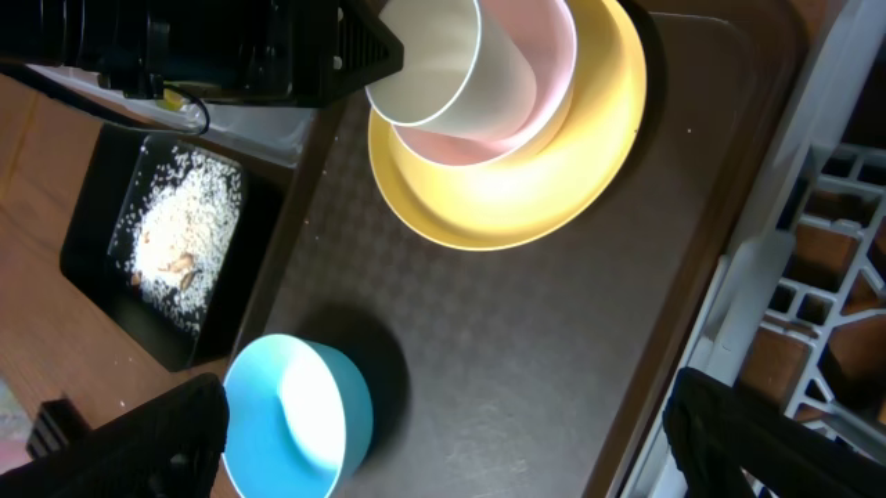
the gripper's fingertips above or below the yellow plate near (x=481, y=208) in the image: below
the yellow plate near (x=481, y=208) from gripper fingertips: 21 cm
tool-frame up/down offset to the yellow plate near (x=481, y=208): down: 3 cm
